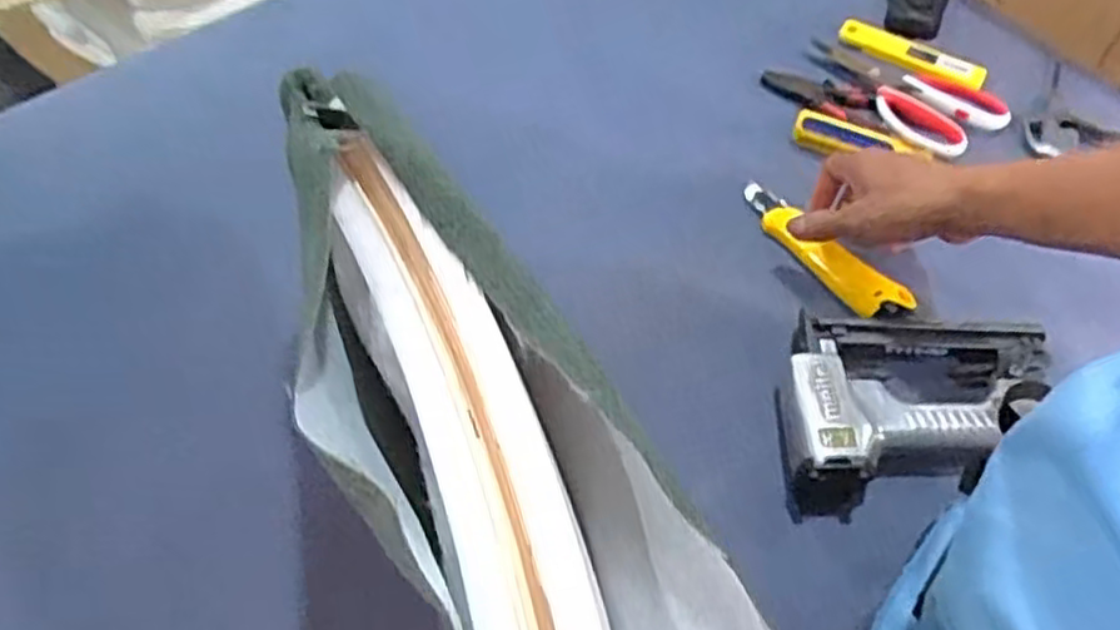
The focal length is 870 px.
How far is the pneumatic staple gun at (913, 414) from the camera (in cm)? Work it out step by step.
Edges: (776, 393), (1047, 393)
True size parallel to the image plane ≈ 18.3 cm
Apparent size = 1047 - 776 = 271 px
Depth = focal length · true size / apparent size = 870 · 18.3 / 271 = 58.7 cm
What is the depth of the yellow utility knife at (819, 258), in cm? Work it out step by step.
Edges: (743, 190), (914, 313)
True size parallel to the image plane ≈ 16.0 cm
Apparent size = √((914 - 743)² + (313 - 190)²) = 211 px
Depth = focal length · true size / apparent size = 870 · 16.0 / 211 = 66.0 cm
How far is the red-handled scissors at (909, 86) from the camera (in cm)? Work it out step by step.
Edges: (811, 53), (1010, 125)
True size parallel to the image plane ≈ 18.3 cm
Apparent size = √((1010 - 811)² + (125 - 53)²) = 212 px
Depth = focal length · true size / apparent size = 870 · 18.3 / 212 = 75.1 cm
